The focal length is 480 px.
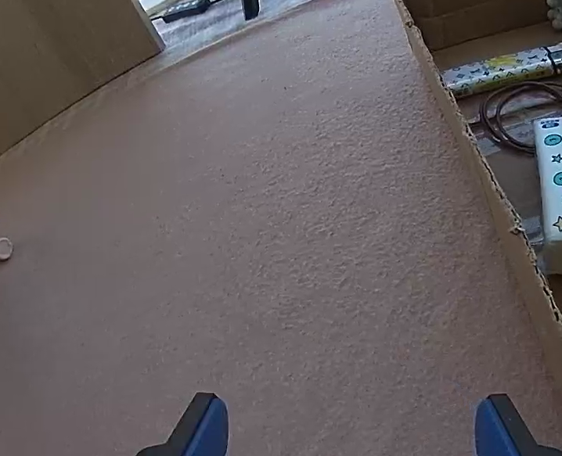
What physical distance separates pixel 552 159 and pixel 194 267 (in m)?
0.199

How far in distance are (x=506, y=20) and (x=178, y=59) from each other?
31.5 centimetres

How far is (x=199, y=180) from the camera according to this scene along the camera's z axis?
325mm

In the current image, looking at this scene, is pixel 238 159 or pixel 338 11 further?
pixel 338 11

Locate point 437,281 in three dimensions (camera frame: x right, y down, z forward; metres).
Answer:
(0.069, 0.024, 0.205)

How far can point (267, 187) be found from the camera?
0.289 metres

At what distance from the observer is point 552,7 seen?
23.6cm

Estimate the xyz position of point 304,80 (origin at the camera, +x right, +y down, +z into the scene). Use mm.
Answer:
(14, -106, 337)

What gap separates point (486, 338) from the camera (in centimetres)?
18.1

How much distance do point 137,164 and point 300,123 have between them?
146 millimetres

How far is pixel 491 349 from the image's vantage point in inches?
6.98

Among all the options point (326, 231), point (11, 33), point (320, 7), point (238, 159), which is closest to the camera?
point (326, 231)

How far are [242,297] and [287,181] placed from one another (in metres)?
0.075

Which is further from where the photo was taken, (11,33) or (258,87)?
(11,33)

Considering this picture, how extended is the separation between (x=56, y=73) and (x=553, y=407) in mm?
572

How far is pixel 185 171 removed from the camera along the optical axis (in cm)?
33.9

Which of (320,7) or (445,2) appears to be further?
(320,7)

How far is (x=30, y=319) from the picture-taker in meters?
0.339

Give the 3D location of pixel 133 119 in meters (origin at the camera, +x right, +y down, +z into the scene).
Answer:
(-0.139, -0.102, 0.429)

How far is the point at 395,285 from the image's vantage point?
0.215m

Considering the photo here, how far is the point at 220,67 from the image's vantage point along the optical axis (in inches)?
15.96

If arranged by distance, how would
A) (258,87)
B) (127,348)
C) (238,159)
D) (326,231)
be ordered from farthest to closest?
1. (258,87)
2. (238,159)
3. (127,348)
4. (326,231)

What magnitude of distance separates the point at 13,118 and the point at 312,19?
1.334 ft
